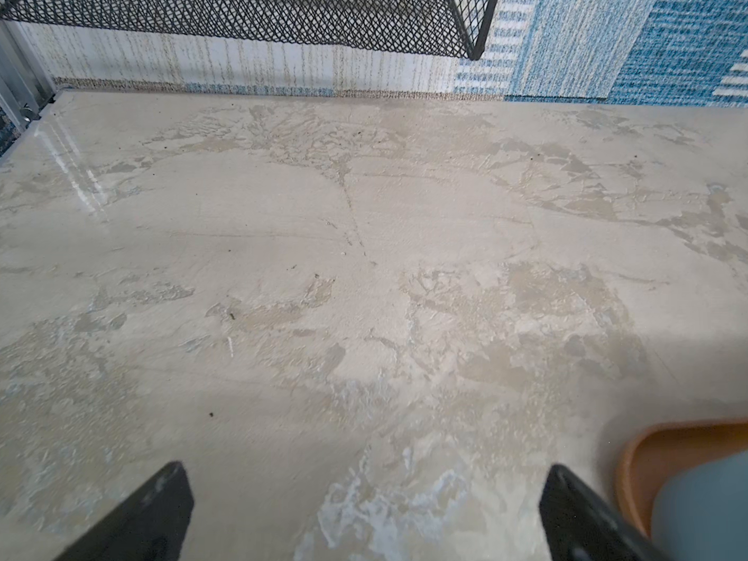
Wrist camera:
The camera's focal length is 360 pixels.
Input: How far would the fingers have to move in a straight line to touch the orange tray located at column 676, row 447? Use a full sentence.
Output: From the fingertips, the distance to the orange tray comes to 171 mm.
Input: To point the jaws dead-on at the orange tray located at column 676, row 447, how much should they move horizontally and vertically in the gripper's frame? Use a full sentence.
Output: The alignment correction needed for the orange tray located at column 676, row 447 in the gripper's own frame is 151 mm right and 57 mm down.
